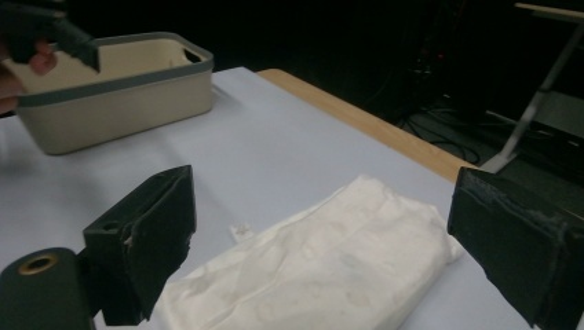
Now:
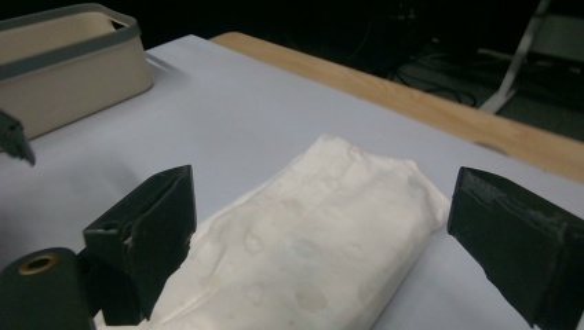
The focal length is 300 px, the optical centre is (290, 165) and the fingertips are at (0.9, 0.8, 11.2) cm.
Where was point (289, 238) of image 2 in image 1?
[337, 252]
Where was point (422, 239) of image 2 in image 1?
[439, 267]
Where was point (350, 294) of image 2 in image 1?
[387, 298]
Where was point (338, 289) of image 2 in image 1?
[377, 293]
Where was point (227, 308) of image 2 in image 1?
[293, 296]
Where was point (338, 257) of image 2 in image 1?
[376, 271]
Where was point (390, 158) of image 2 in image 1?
[416, 201]
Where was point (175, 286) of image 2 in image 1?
[248, 276]
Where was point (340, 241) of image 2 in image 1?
[377, 259]
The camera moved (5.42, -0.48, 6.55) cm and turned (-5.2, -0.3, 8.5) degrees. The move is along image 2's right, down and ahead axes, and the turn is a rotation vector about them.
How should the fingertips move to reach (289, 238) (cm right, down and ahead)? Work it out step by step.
Same point in image 1: (337, 252)
Lens distortion: small
Corrected for the turn = (337, 252) rotated by (5.2, 0.3, -8.5) degrees = (348, 216)
Disparity in x = 348 − 289 = 59 px
Pixels from centre = 348 − 290 = 58 px
Depth = (focal length × move right − pixels from centre × move ahead) / disparity = (300 × 5.42 − 58 × 6.55) / 59 = (1626 − 379.9) / 59 = 1246.1 / 59 = 21.1 cm
Right of the camera = (x − centre x) × depth / focal length = (289 − 290) × 21.1 / 300 = -0.1 cm
Down from the camera = (y − centre y) × depth / focal length = (238 − 165) × 21.1 / 300 = 5.1 cm
Offset = (right, down, depth) − fingertips = (-0.1, 5.1, 21.1) − (0.9, 0.8, 11.2) = (-1.0, 4.3, 9.9) cm
Would closing now pinch that exact spot? no
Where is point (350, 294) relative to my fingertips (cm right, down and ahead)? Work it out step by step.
Same point in image 1: (387, 298)
Lens distortion: small
Corrected for the turn = (387, 298) rotated by (5.2, 0.3, -8.5) degrees = (402, 252)
Disparity in x = 402 − 350 = 52 px
Pixels from centre = 402 − 290 = 112 px
Depth = (focal length × move right − pixels from centre × move ahead) / disparity = (300 × 5.42 − 112 × 6.55) / 52 = (1626 − 733.6) / 52 = 892.4 / 52 = 17.2 cm
Right of the camera = (x − centre x) × depth / focal length = (350 − 290) × 17.2 / 300 = 3.4 cm
Down from the camera = (y − centre y) × depth / focal length = (294 − 165) × 17.2 / 300 = 7.4 cm
Offset = (right, down, depth) − fingertips = (3.4, 7.4, 17.2) − (0.9, 0.8, 11.2) = (2.5, 6.6, 6.0) cm
Would closing now pinch that exact spot? no
